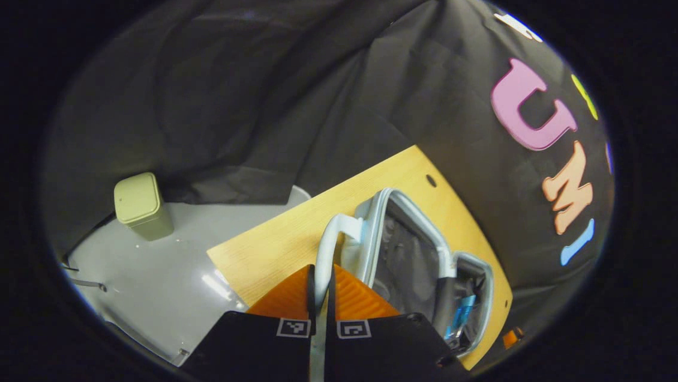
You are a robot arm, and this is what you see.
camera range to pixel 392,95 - 61.7 cm.
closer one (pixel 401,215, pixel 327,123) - Pixel 401,215.
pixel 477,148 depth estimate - 52.1 cm.
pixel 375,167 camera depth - 44.1 cm.
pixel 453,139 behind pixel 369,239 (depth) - 37.8 cm.
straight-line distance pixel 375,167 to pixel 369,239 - 28.2 cm.
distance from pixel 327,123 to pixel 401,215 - 60.5 cm.
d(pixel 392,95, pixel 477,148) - 37.9 cm.
